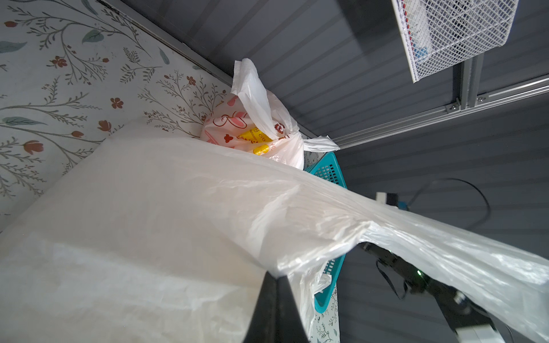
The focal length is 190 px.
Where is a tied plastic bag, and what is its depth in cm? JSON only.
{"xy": [243, 126], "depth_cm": 35.4}
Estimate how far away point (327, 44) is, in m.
0.416
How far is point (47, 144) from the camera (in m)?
0.236
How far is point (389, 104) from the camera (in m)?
0.605
